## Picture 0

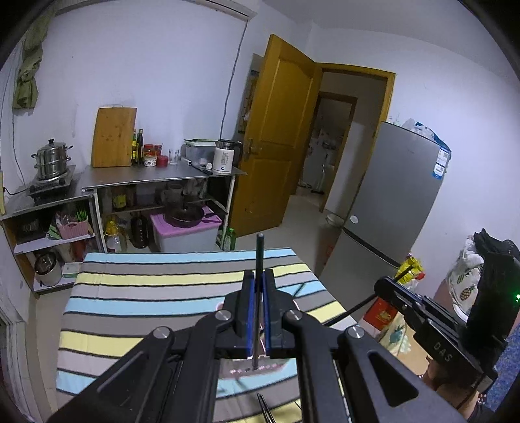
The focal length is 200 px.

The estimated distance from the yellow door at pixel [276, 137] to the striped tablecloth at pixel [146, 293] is 65.1 in.
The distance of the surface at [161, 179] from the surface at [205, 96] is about 34.0 in.
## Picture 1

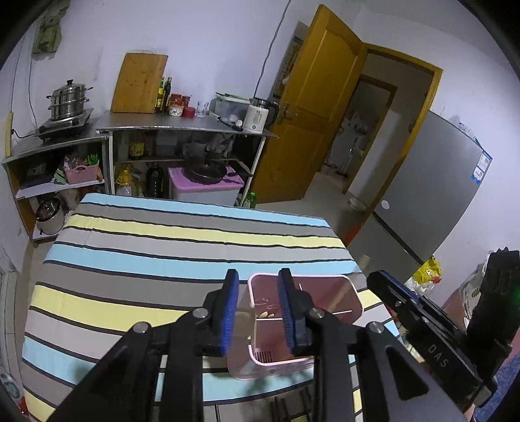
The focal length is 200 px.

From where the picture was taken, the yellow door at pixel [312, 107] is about 56.7 in away.
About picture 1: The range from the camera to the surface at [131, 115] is 36.5 in.
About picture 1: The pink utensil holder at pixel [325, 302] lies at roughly 10.3 in from the camera.
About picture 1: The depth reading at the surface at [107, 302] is 9.0 in.
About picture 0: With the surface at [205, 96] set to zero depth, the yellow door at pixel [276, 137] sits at 11.9 in.
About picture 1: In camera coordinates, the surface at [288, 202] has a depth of 84.1 in.
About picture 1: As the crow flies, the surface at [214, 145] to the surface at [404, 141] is 96.4 in.
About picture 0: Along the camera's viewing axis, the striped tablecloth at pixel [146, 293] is 16.6 in out.
